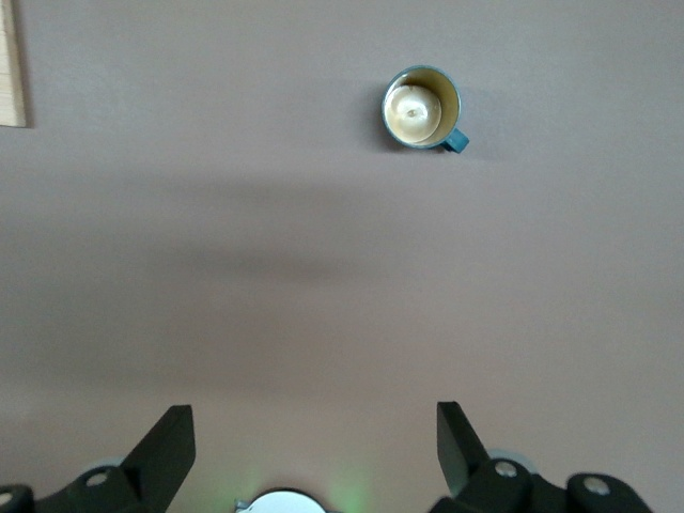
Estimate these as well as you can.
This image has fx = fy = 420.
Please give the three-axis offset from the jaws to the cup at (421, 104). Use a full sentence. Reaching the cup at (421, 104) means the fingers travel 111mm right, 210mm up and 379mm forward.
